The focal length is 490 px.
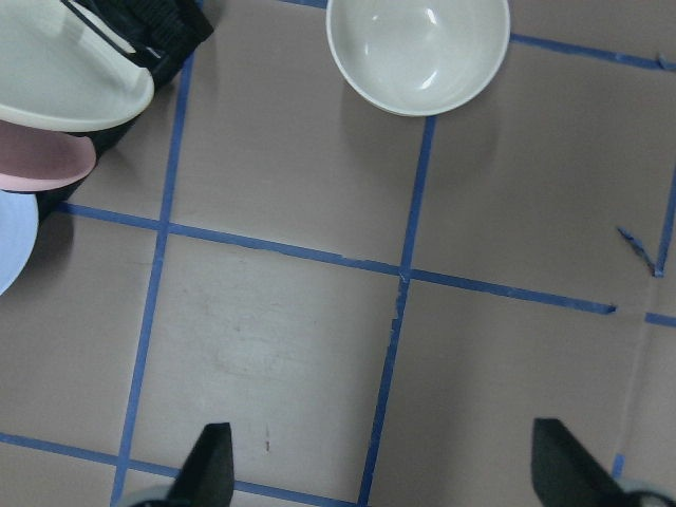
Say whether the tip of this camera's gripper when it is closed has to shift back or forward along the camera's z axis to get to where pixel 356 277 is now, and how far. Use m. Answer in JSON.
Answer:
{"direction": "forward", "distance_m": 0.314}

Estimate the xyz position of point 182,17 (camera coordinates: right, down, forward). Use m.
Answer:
(-0.152, -0.223, 0.463)

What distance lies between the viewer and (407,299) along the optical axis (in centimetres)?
47.5

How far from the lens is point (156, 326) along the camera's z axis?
47.9 cm

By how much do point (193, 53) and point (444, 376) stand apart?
0.396m

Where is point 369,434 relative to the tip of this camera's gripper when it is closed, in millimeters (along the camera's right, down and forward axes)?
(14, 120, 320)

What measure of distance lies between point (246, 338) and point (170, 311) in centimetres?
7.9

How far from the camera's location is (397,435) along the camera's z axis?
0.480 metres

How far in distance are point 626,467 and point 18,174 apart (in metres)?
0.596

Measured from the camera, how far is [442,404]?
0.478 metres

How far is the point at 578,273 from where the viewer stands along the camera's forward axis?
47.2 cm

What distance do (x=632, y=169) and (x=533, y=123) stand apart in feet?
0.343

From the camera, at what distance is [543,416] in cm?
47.8

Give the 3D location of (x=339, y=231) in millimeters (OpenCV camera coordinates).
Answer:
(-3, -20, 473)

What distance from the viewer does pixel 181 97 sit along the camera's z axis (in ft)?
1.546

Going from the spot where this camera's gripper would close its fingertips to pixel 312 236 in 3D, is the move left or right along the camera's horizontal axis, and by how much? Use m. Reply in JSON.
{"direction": "left", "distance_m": 0.041}

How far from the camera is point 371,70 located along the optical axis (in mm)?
463

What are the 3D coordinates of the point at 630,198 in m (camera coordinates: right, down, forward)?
(0.276, -0.052, 0.468)

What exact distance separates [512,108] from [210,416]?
41.9 cm

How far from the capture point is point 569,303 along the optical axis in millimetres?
473

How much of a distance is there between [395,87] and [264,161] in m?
0.144

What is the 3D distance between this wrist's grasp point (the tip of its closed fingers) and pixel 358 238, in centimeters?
32.1
